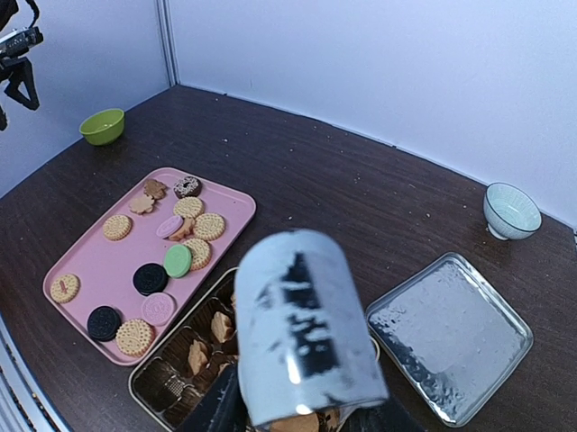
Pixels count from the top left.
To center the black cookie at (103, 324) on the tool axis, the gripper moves 232mm to the left and 159mm down.
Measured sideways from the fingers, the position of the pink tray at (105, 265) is 272mm to the left.
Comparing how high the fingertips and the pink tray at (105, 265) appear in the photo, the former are lower.
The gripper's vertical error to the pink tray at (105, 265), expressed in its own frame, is 132mm down.
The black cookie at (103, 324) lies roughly 325mm from the fingertips.
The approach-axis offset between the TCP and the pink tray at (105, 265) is 253mm.
